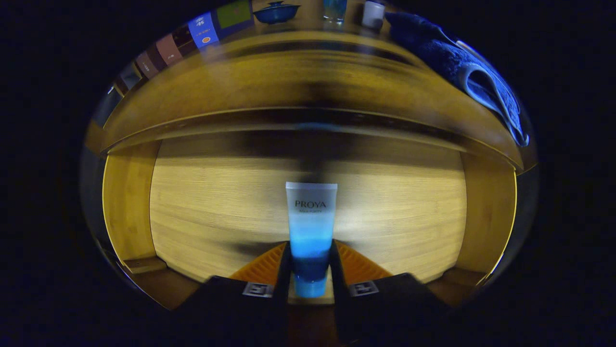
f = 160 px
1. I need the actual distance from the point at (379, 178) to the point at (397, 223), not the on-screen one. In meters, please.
About 0.060 meters apart.
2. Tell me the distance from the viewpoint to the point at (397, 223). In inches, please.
The depth is 5.6 inches.
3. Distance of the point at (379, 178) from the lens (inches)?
Approximately 5.7 inches.
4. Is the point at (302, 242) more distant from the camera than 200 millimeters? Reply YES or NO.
NO
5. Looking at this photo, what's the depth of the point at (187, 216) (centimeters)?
14.2 centimeters from the camera.
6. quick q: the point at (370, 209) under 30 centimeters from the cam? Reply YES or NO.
YES
